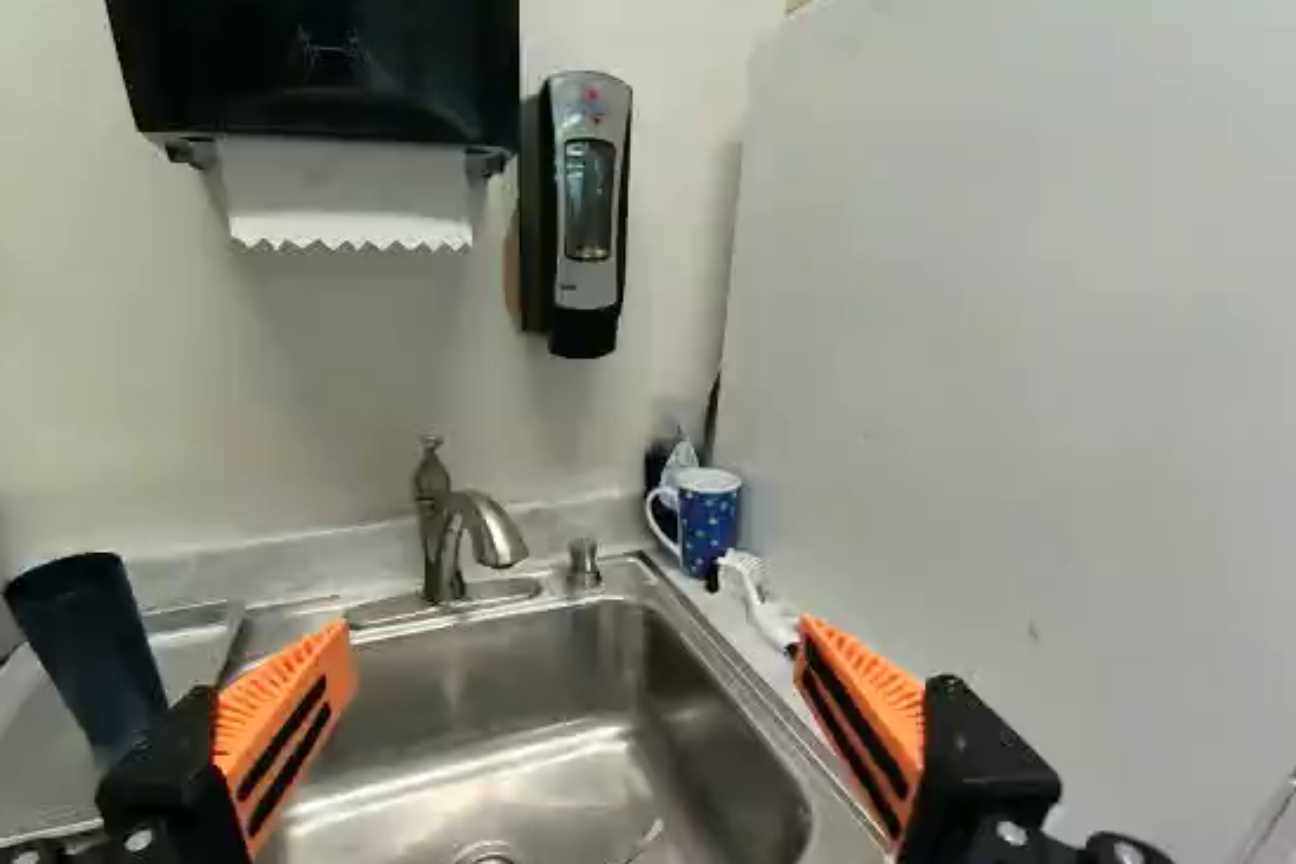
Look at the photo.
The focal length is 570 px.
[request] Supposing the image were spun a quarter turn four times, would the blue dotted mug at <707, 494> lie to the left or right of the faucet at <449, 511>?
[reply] right
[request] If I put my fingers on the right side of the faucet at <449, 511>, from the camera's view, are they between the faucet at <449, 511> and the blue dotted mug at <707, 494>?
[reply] yes
